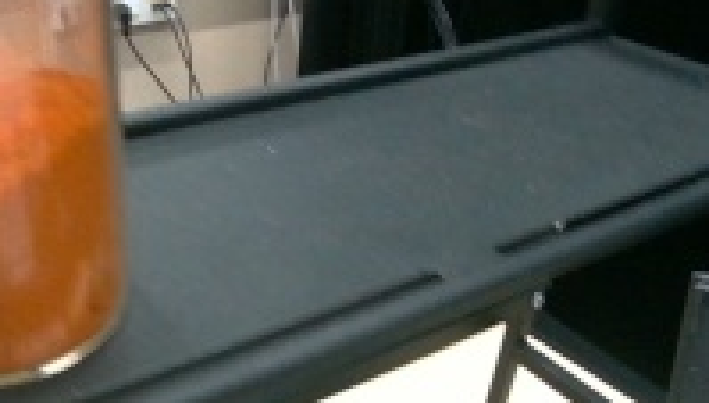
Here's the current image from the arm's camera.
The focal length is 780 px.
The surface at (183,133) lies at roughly 28.0 cm from the camera.
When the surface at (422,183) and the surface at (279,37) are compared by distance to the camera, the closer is the surface at (422,183).
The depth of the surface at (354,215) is 24.1 cm.
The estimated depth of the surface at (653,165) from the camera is 29.1 cm.
